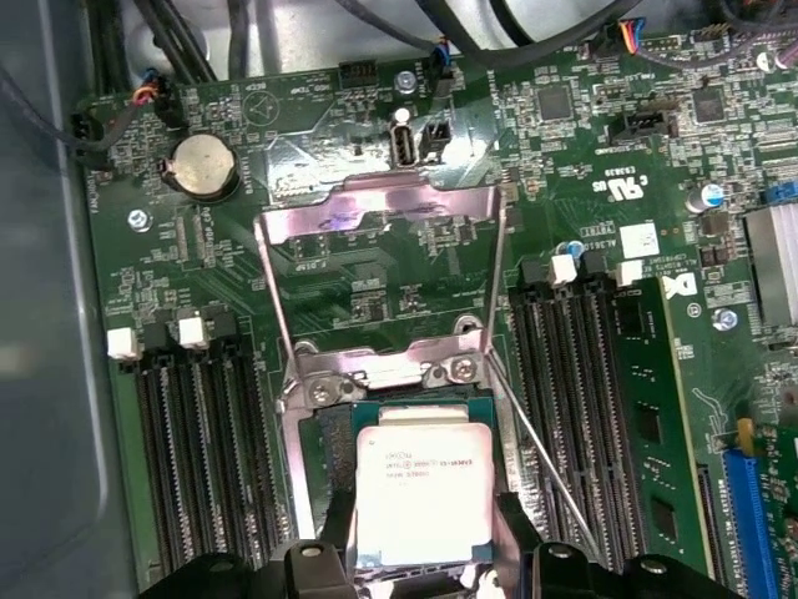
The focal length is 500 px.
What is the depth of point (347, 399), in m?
0.163
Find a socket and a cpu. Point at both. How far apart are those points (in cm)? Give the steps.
Socket: at (403, 146), depth ≈ 15.9 cm
Cpu: at (424, 493), depth ≈ 15.3 cm
Offset in the image plane ≈ 11.0 cm
Depth offset = 15.9 - 15.3 = 0.6 cm
Straight-line distance = sqrt(offset in the image plane^2 + depth offset^2) = sqrt(11.0^2 + 0.6^2) = 11.0 cm
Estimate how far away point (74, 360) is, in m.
0.147
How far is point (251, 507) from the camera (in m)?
0.159
